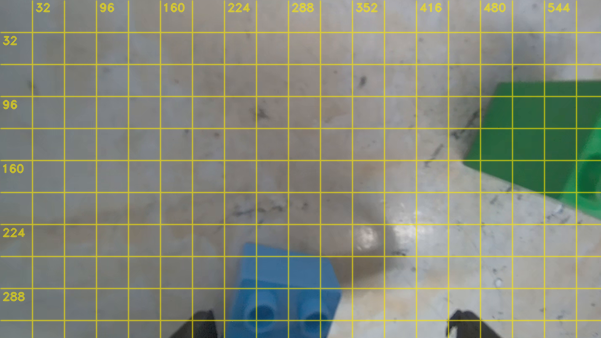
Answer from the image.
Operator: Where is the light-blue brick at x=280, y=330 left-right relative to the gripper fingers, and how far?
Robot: left 1.4 centimeters
